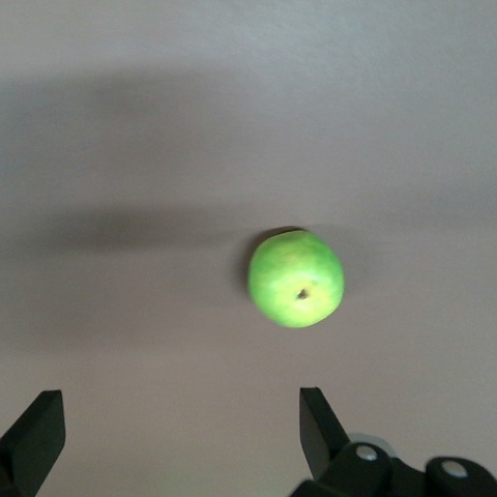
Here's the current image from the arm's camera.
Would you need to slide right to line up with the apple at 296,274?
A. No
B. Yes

B

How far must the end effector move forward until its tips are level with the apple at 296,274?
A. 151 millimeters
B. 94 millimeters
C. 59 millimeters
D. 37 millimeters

A

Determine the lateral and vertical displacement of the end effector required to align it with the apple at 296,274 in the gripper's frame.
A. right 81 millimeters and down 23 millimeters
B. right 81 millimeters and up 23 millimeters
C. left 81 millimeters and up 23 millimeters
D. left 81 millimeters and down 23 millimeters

B

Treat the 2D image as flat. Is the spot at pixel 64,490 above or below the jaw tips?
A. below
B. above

A

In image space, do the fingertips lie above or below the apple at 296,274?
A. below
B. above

A

